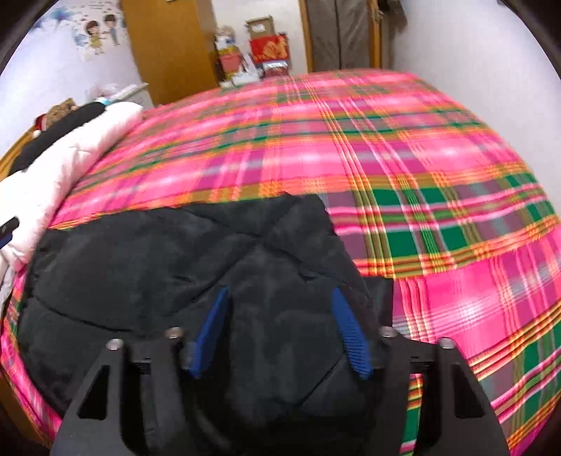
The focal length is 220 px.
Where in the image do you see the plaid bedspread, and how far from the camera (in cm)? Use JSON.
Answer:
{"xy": [421, 157], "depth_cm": 29.6}

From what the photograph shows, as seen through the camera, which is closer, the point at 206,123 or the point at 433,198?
the point at 433,198

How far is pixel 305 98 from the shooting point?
0.553m

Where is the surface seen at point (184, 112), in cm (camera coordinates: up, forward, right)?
(49.2, 70.5, -38.1)

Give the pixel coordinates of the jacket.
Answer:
[157, 266]

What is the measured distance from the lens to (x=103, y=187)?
447 mm

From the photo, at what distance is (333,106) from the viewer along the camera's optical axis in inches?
19.07

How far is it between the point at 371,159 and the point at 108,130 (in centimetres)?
98.8

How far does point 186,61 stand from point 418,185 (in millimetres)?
2281

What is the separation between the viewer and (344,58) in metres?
1.952

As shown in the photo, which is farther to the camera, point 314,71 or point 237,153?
point 314,71

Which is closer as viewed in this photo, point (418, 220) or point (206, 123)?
point (418, 220)

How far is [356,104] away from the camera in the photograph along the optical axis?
475 millimetres

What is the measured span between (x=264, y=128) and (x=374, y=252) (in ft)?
1.229

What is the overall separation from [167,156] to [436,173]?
572 mm

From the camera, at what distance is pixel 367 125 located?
393 millimetres

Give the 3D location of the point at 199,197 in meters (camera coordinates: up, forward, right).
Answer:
(0.060, 0.322, -0.126)

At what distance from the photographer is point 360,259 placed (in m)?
0.217

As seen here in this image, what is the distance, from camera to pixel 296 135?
0.402 m
